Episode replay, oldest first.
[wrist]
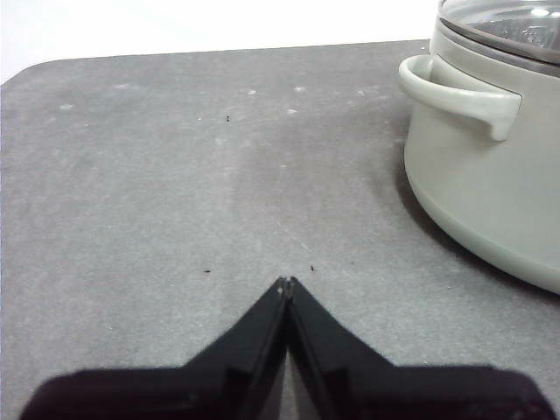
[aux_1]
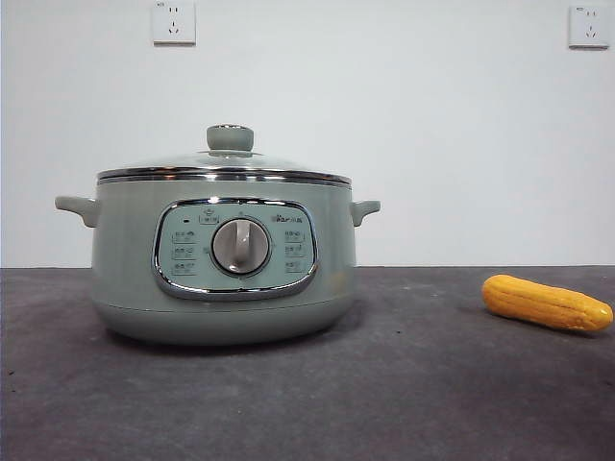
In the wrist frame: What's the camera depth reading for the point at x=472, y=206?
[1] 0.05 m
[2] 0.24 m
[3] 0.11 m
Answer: [2]
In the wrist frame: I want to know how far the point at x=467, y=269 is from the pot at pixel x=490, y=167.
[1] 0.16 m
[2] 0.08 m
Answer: [2]
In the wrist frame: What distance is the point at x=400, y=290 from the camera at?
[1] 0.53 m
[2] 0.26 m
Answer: [2]
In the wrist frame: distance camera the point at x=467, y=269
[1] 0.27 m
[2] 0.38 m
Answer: [1]
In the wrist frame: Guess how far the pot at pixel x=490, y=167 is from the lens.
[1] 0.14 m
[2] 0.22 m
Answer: [2]
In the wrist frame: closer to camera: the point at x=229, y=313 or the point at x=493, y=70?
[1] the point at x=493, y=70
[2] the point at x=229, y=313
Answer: [1]
